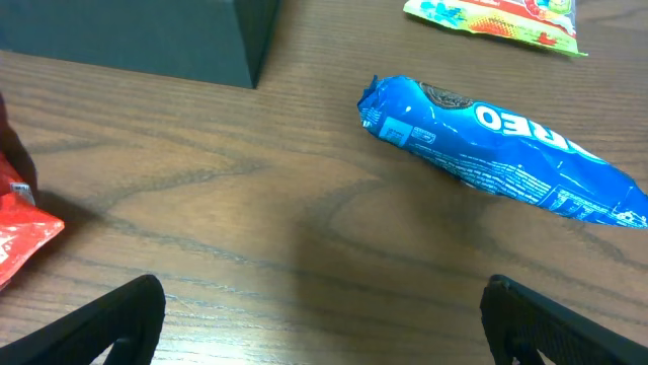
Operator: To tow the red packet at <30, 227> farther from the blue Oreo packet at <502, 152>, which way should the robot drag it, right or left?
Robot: left
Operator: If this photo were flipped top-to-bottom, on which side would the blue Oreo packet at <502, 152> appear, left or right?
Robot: right
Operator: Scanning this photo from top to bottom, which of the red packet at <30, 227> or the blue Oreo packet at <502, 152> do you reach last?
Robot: the red packet
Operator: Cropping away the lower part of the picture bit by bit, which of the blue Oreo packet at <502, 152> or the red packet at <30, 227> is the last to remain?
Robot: the blue Oreo packet
